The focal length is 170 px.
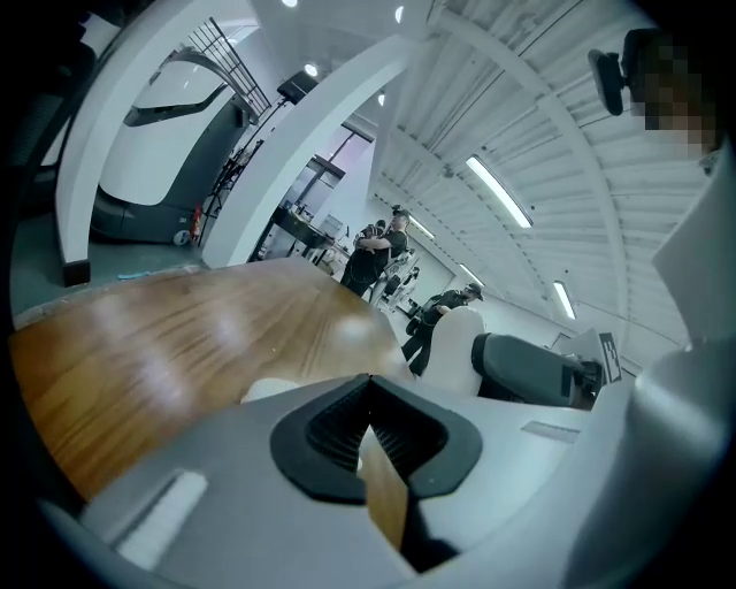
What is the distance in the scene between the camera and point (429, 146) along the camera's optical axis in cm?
212.6

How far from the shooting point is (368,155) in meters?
5.129

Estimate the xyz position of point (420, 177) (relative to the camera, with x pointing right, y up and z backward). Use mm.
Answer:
(1059, 2341, -3071)

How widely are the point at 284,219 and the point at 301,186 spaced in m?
5.788

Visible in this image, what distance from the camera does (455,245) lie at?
4.466 meters

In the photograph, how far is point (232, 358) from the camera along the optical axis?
0.191m

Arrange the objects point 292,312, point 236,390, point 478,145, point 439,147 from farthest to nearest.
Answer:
point 439,147 > point 478,145 > point 292,312 > point 236,390

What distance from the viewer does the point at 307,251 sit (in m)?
1.525

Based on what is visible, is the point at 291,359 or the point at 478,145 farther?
the point at 478,145

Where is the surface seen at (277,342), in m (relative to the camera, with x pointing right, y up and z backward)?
(-0.159, -0.087, -0.279)

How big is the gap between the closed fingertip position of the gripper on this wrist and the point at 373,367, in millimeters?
335

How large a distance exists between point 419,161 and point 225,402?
12.083 feet

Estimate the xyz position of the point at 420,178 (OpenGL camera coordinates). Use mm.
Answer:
(1077, 2357, -3131)

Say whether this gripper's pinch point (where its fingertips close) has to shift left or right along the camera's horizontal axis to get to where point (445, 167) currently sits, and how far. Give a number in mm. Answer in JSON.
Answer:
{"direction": "right", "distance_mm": 1049}

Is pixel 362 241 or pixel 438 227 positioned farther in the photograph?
pixel 438 227

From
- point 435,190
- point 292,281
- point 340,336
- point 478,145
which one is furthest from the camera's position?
point 435,190

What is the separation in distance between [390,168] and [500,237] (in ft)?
9.234

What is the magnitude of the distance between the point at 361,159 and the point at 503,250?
5335 millimetres

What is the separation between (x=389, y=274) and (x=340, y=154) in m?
6.312

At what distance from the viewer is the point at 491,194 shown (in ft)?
7.180

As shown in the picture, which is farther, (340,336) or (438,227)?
(438,227)

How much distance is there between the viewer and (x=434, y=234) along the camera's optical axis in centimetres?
456.6

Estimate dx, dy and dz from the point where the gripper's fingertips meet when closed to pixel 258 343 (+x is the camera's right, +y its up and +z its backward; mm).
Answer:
(-184, -28, -136)

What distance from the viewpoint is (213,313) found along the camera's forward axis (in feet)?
0.725

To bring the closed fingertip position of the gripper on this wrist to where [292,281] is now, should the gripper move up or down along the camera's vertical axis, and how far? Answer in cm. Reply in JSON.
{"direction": "up", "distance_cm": 9.1}

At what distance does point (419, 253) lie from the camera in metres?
4.827

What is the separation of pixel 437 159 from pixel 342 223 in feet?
13.500
